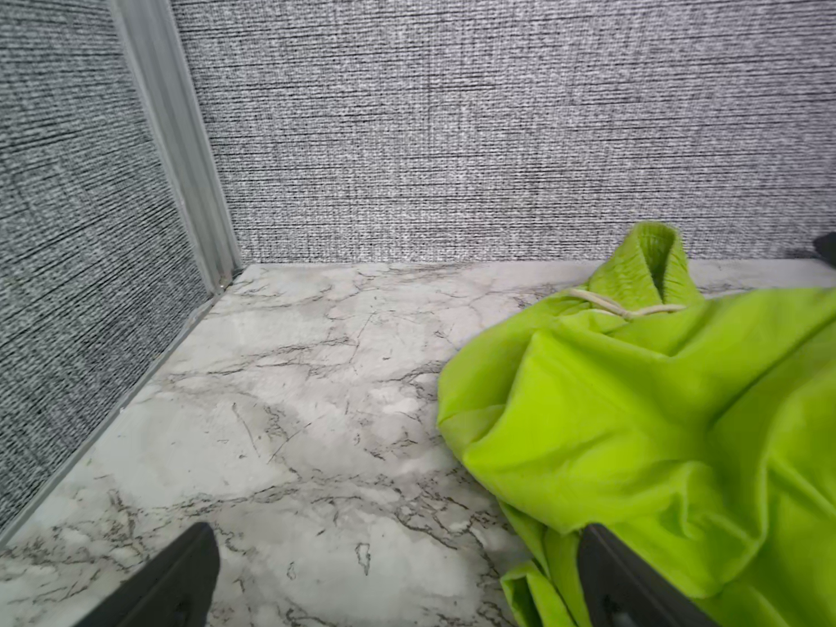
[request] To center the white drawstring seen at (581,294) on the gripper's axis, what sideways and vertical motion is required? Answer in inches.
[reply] Move the gripper 6 inches to the right and 1 inch down.
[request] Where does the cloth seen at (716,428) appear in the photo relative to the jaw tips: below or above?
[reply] The cloth seen at (716,428) appears above the jaw tips in the photo.
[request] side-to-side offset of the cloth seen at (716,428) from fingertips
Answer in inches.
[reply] Should be 6 inches to the right.
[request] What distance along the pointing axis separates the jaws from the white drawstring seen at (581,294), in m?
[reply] Approximately 0.22 meters.
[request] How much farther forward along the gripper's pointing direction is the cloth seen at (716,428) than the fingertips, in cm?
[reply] I'd say 7 centimeters.
